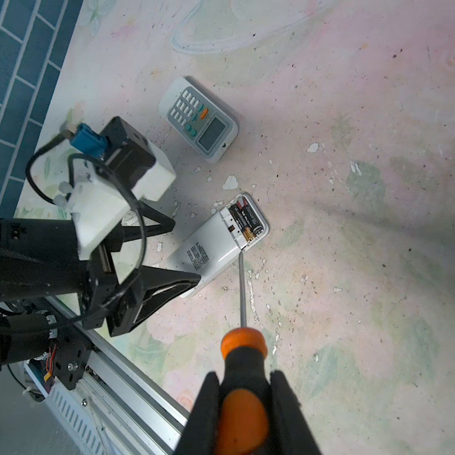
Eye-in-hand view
the white remote control at (196, 117) real width (cm): 5.7
the orange-and-black-handled screwdriver vs the white remote control at (196, 117) closest: orange-and-black-handled screwdriver
